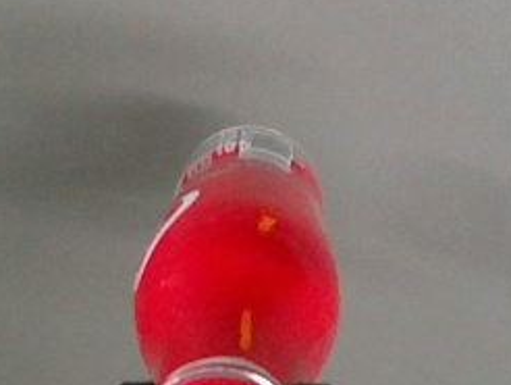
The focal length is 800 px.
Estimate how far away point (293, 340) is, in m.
0.165
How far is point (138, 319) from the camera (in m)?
0.185
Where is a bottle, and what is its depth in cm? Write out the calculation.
Pixel: (239, 277)
Edge pixels: (142, 348), (331, 348)
Size in pixels = 331 - 142 = 189 px
Actual size: about 4.2 cm
Depth = focal length * actual size / size in pixels = 800 * 4.2 / 189 = 17.8 cm
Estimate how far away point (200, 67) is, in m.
0.420
